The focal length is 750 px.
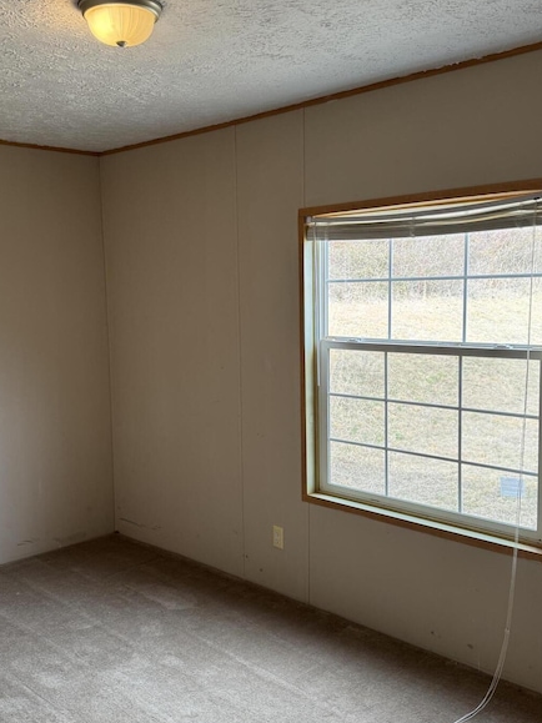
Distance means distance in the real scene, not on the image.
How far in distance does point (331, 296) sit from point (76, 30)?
1.66 m

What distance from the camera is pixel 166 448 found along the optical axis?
4.47 metres

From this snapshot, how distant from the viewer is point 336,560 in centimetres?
358

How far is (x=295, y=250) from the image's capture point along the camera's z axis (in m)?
3.62

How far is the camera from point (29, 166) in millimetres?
4379

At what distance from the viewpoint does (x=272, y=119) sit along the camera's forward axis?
145 inches

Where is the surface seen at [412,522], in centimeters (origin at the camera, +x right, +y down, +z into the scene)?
(61, 70, 324)

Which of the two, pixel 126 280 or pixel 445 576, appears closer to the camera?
pixel 445 576

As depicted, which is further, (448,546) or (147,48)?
(448,546)

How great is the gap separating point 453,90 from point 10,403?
9.69ft

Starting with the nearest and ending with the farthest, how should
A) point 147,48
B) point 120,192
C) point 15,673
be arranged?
point 147,48, point 15,673, point 120,192

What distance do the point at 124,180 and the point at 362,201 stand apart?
182 centimetres

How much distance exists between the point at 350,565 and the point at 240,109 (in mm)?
2236

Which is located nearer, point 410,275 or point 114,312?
point 410,275

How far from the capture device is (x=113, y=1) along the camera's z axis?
6.98 feet

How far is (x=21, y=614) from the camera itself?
368 centimetres

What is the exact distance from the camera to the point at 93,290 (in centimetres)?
472

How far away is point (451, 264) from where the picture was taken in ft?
10.3

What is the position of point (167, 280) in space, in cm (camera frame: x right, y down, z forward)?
(-60, -47, 433)

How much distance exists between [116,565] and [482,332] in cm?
253

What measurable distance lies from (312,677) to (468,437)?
1.18 metres

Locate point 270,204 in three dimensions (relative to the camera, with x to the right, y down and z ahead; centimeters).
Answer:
(0, -78, 372)

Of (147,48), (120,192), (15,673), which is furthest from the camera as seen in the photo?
(120,192)
